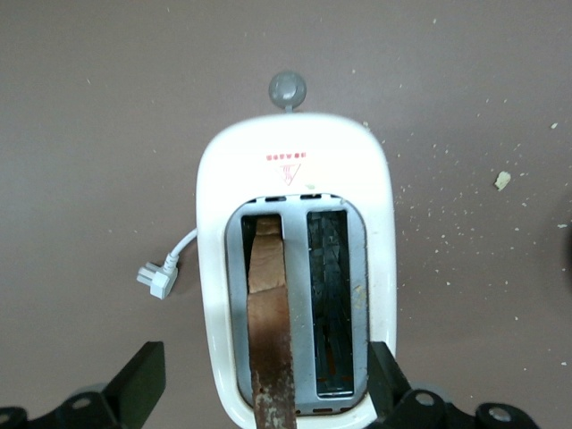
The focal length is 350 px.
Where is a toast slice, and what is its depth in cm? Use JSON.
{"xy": [267, 322], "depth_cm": 15.4}
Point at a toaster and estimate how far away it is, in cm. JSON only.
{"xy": [295, 152], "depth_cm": 21.0}
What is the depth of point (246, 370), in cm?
23.3
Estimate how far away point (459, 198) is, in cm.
37.2
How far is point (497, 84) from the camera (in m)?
0.35
